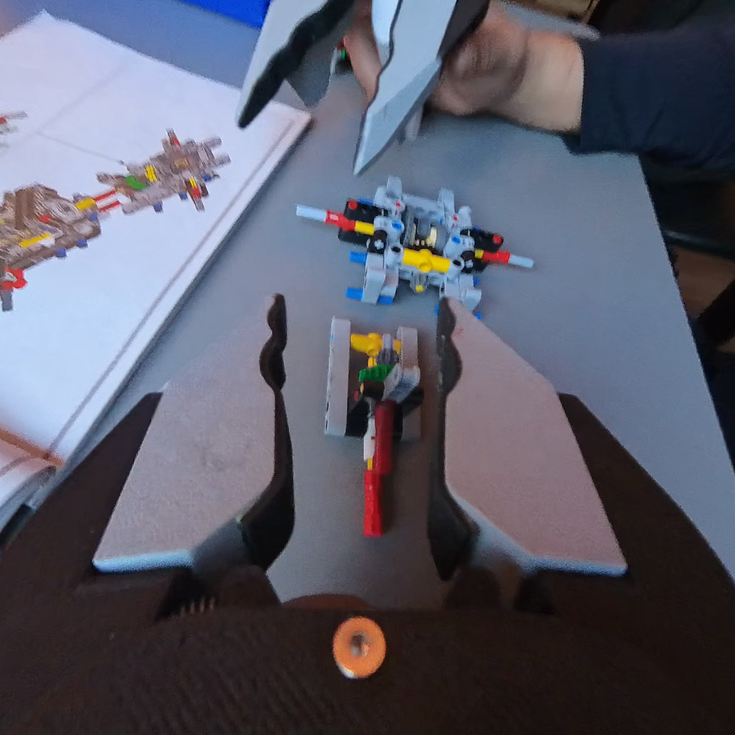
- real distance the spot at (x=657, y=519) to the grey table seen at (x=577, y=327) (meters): 0.199
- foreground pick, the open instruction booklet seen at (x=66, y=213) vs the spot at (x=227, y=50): open instruction booklet seen at (x=66, y=213)
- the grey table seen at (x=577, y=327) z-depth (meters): 0.248
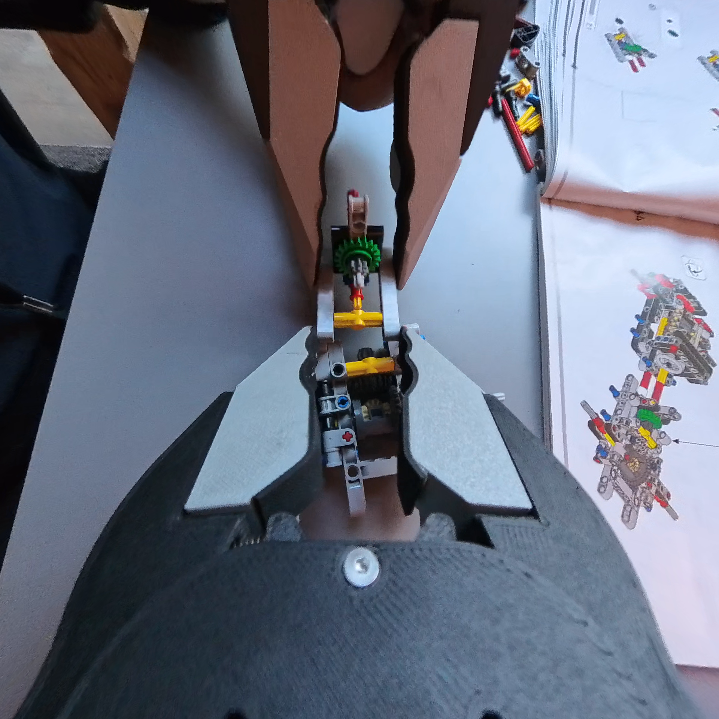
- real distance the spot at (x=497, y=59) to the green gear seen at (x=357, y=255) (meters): 0.090
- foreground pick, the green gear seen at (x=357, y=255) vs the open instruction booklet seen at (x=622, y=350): green gear
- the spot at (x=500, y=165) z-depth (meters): 0.215
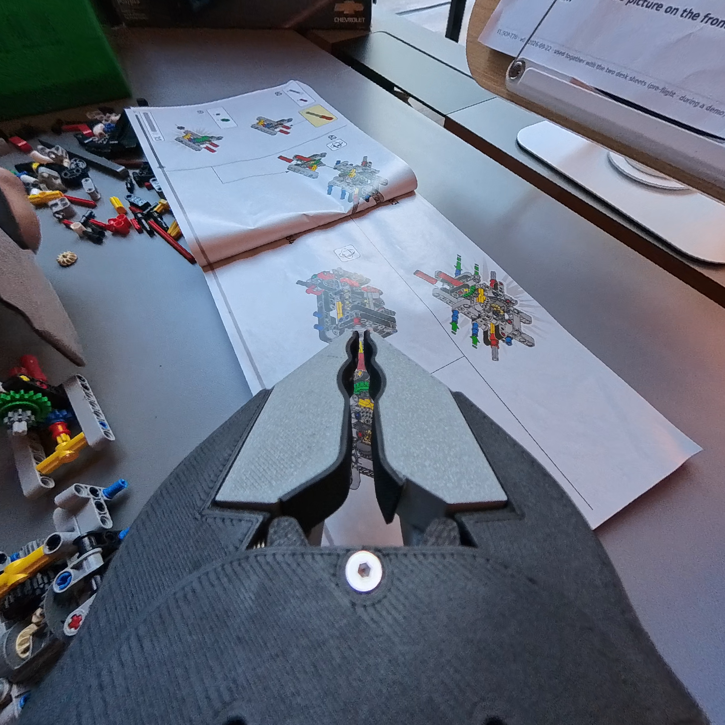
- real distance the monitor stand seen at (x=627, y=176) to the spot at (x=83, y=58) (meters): 0.558
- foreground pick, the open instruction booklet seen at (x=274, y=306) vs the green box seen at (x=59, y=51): open instruction booklet
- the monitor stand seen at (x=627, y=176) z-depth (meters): 0.280
